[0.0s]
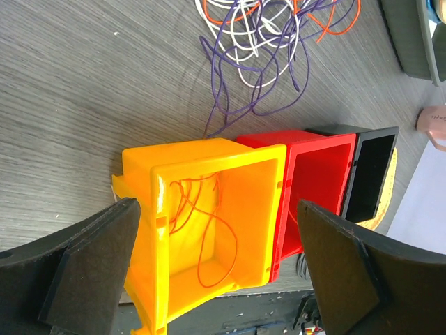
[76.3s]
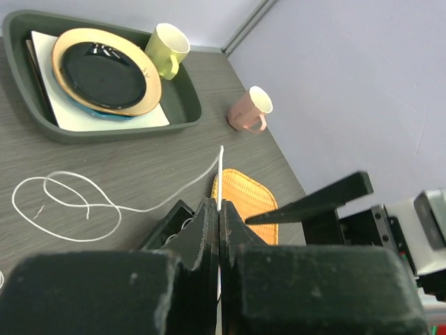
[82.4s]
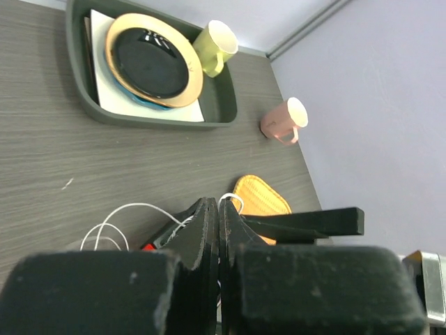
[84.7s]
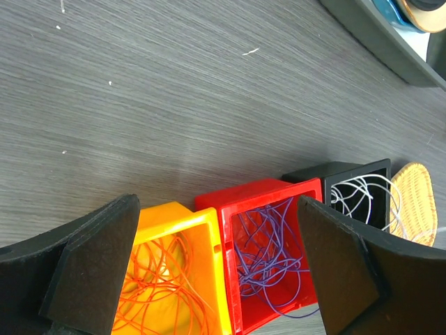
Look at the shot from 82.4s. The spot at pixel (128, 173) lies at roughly 0.49 m from the camera.
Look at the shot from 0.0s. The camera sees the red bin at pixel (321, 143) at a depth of 0.25 m.
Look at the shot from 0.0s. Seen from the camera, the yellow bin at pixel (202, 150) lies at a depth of 0.22 m.
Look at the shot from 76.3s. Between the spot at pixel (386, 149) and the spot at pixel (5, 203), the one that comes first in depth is the spot at pixel (5, 203).
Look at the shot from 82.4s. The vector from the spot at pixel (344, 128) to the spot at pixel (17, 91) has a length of 0.78 m.
